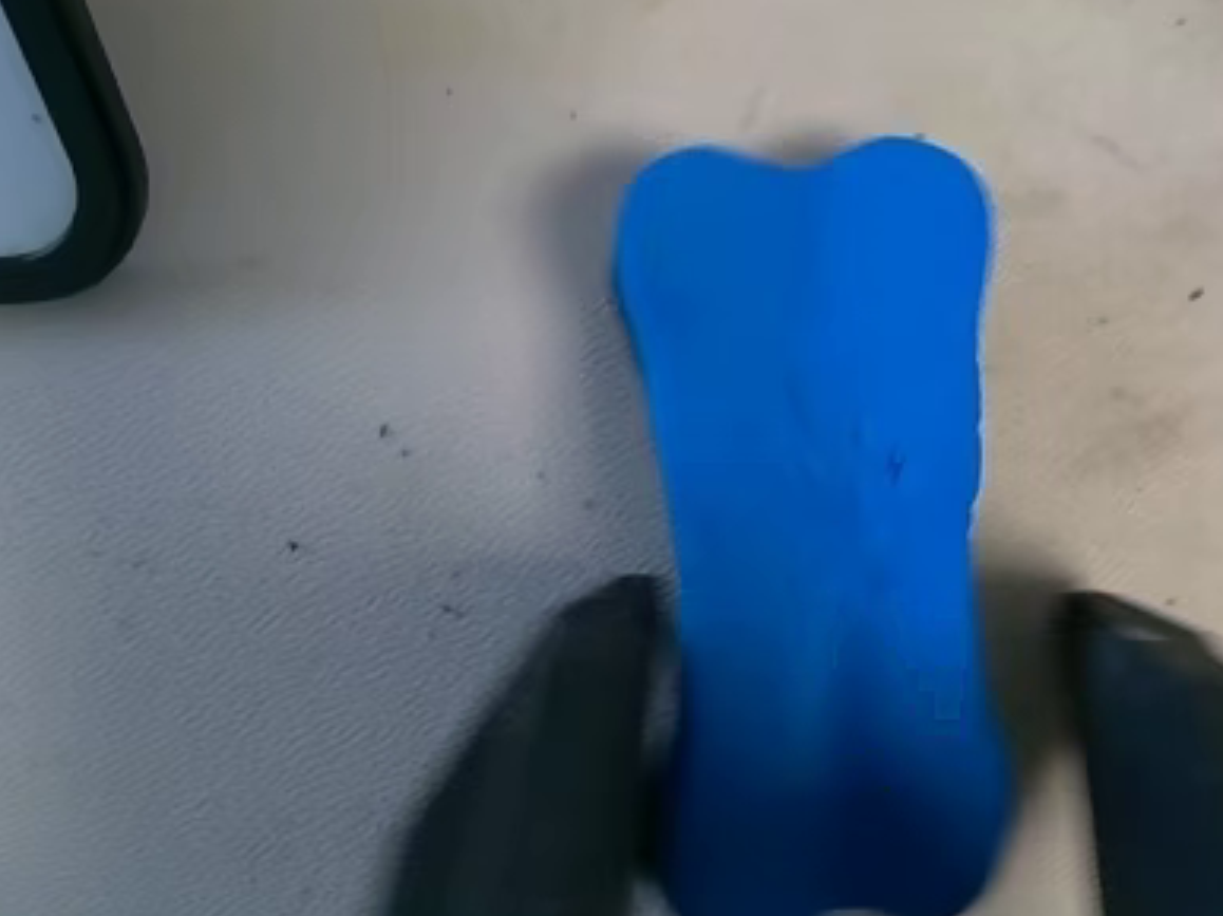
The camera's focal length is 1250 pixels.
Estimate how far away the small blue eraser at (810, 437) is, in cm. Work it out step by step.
Real size ≈ 6.9 cm
Edge pixels: (797, 167), (834, 911)
Apparent size = √((834 − 797)² + (911 − 167)²) = 745 px
Depth = focal length × real size ÷ apparent size = 1250 × 6.9 ÷ 745 = 11.6 cm
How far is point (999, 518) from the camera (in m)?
0.13
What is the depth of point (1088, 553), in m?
0.13
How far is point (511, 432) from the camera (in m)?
0.13
